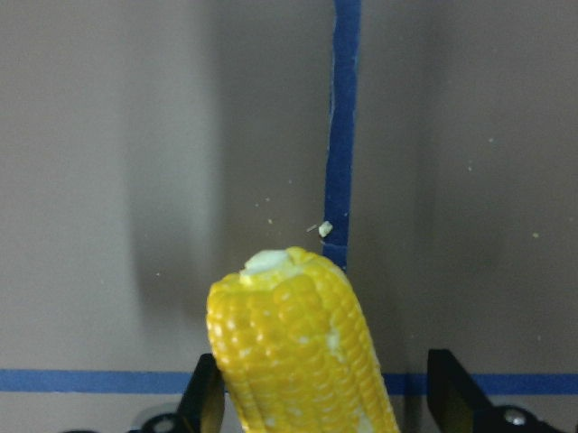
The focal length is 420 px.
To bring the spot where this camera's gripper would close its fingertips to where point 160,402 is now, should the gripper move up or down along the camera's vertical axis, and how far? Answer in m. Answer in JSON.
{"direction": "down", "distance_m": 0.020}

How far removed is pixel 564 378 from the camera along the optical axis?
17.9cm

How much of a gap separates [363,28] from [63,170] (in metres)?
0.124

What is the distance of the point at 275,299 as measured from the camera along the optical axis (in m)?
0.130

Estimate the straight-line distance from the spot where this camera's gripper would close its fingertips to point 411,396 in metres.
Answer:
0.047

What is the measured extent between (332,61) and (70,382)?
16.6cm

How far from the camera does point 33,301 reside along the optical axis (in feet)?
0.546

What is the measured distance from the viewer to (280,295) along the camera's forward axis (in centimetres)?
13.0

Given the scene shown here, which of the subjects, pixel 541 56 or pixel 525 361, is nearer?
pixel 541 56

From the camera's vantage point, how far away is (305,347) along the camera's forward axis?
129 mm

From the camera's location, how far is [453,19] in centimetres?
15.4

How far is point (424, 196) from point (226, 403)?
11.9 cm

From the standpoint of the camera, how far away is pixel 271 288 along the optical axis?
0.433 ft

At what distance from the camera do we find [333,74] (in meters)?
0.155

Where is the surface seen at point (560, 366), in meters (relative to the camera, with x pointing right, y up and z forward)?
(0.115, -0.064, 0.178)

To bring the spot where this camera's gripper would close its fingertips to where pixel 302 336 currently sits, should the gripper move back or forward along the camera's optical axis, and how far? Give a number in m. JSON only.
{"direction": "back", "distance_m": 0.031}

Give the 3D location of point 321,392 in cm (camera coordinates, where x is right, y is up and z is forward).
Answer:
(0.9, -5.5, 13.2)

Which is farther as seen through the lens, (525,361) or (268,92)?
(525,361)

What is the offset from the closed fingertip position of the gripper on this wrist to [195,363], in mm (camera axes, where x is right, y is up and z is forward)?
(-52, -3, 13)

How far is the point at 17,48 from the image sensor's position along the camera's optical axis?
151 mm

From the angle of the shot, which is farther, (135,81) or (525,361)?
(525,361)

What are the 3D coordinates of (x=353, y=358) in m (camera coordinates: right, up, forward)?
(0.020, -0.045, 0.134)

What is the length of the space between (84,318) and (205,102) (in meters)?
0.099

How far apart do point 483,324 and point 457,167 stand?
0.067 meters

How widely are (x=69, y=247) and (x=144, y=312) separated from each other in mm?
39
